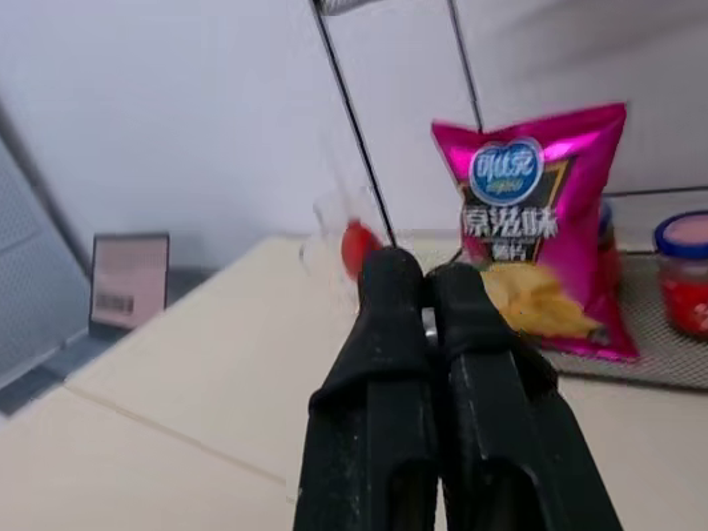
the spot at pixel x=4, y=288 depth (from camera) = 1.280 m.
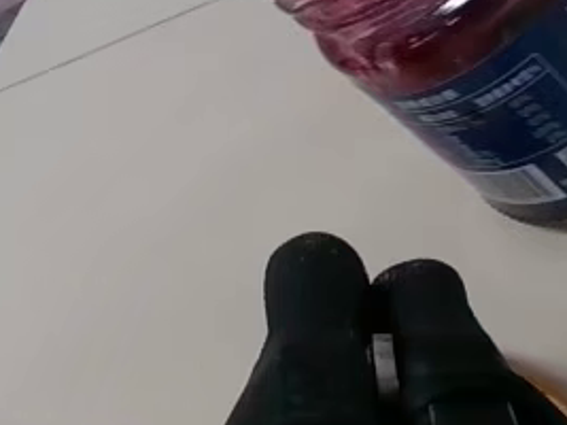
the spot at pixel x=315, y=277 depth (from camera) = 0.093 m.
